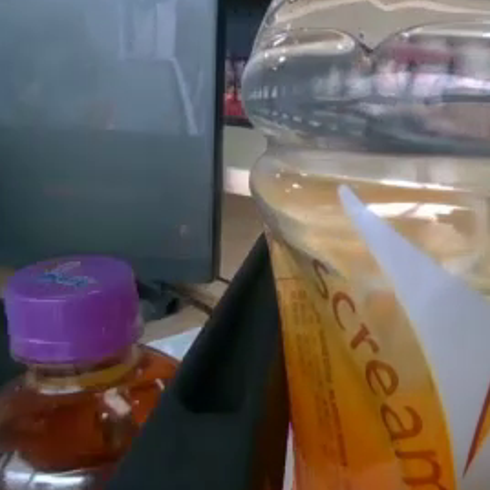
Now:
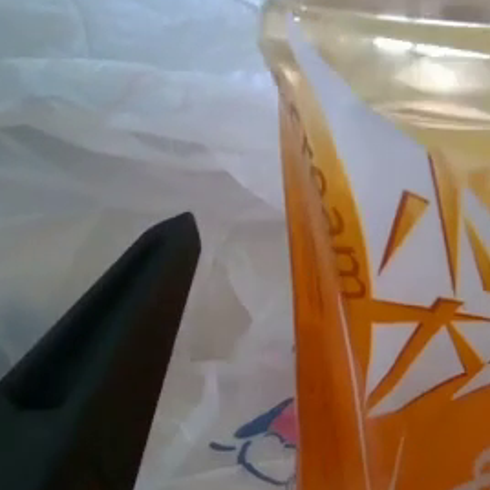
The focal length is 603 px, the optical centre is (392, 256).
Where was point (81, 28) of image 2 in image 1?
hidden
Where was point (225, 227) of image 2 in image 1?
hidden
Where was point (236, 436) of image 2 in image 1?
out of view
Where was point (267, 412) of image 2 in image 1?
out of view
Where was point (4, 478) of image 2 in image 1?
on the gripper
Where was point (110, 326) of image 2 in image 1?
on the gripper
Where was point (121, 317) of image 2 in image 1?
on the gripper
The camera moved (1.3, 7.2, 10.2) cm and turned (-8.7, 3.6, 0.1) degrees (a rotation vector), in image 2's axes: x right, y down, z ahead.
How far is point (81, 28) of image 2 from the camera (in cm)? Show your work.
In image 1: hidden, so can't triangulate
Depth ≈ 16.5 cm
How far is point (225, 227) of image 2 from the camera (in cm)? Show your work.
In image 1: hidden, so can't triangulate
Depth ≈ 23.2 cm
